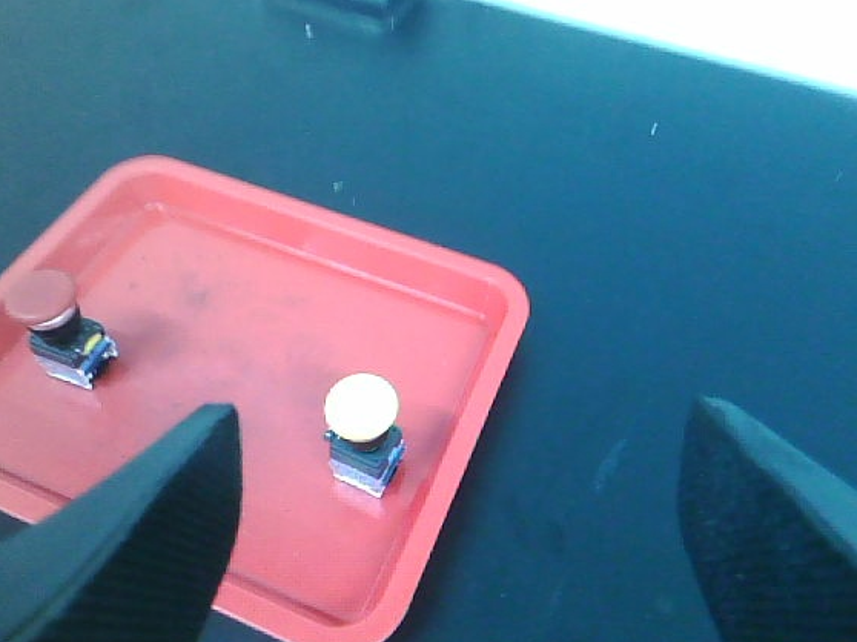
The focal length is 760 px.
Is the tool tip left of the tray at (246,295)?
nope

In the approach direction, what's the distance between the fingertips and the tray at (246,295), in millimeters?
About 393 mm, forward only.

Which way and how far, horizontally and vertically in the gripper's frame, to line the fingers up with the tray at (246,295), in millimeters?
Move 147 mm to the left and 140 mm down.

